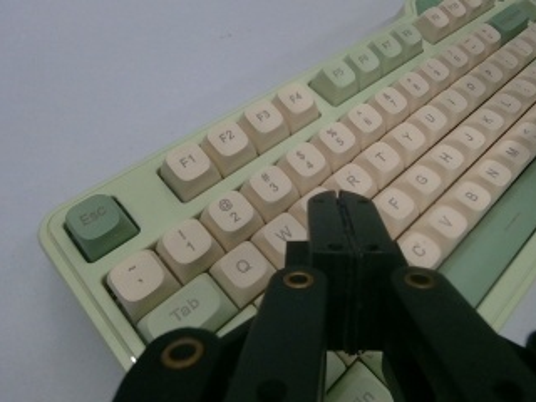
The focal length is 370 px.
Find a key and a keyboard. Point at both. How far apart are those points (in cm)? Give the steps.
Key: pixel (141, 282), depth ≈ 11.6 cm
Keyboard: pixel (427, 123), depth ≈ 17.2 cm
Offset in the image plane ≈ 12.8 cm
Depth offset = 17.2 - 11.6 = 5.6 cm
Distance = √(offset in the image plane² + depth offset²) = √(12.8² + 5.6²) = 14.0 cm
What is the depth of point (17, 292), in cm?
14.6
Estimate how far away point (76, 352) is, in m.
0.14
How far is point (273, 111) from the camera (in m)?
0.16
